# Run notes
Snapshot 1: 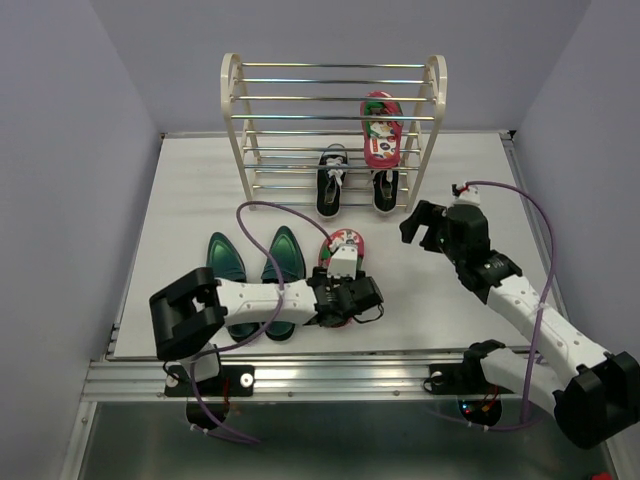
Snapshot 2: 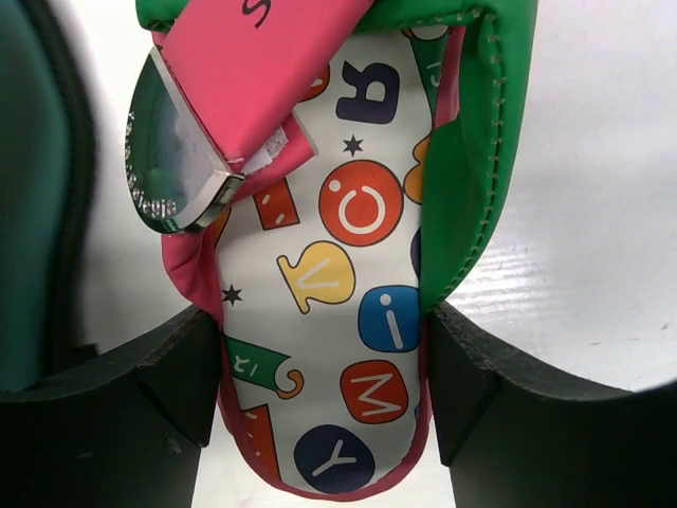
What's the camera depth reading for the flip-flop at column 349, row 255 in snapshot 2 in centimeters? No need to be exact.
About 12cm.
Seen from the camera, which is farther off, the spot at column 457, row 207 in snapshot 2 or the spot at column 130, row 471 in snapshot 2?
It would be the spot at column 457, row 207 in snapshot 2.
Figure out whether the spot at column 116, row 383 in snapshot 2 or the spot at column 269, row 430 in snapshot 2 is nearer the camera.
It's the spot at column 116, row 383 in snapshot 2.
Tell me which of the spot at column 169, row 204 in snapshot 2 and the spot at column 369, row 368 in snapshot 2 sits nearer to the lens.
That would be the spot at column 169, row 204 in snapshot 2.
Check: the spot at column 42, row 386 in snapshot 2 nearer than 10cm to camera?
Yes
